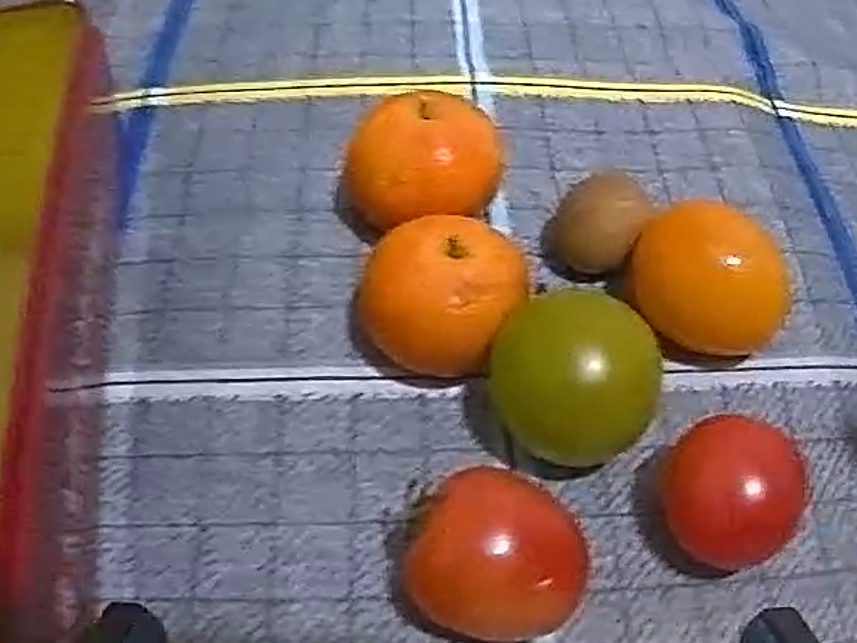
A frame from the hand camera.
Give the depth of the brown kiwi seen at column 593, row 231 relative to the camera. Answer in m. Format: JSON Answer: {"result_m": 0.211}
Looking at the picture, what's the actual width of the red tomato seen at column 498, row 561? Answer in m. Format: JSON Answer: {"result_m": 0.033}
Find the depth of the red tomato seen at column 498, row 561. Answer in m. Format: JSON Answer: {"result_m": 0.150}
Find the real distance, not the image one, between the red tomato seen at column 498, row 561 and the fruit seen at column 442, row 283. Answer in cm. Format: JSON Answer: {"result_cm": 6.3}
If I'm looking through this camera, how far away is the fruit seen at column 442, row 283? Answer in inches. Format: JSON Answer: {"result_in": 7.3}
